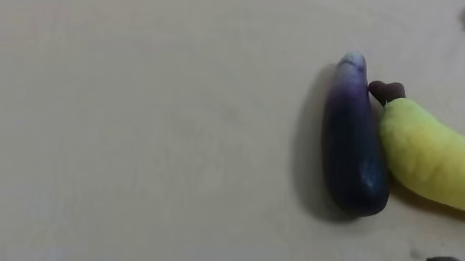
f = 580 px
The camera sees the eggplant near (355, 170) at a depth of 15.3 inches.
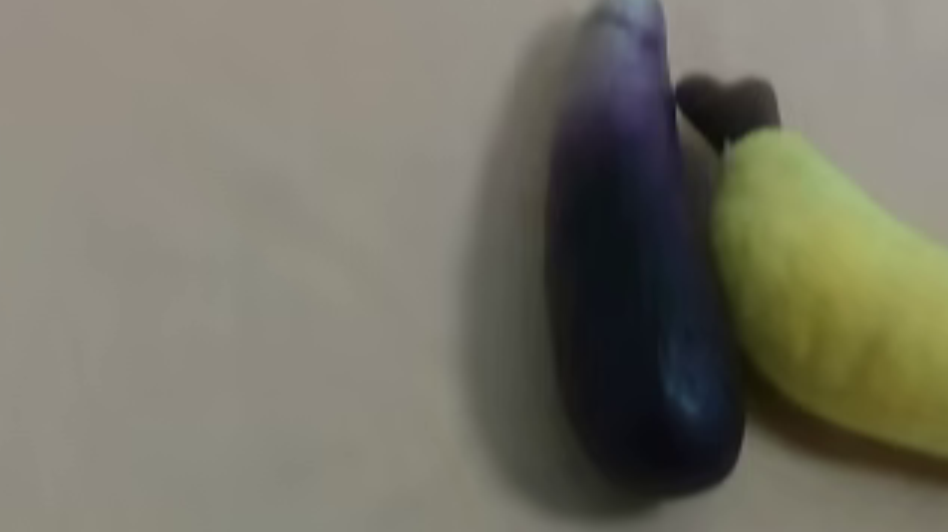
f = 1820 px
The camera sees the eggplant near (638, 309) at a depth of 16.7 inches.
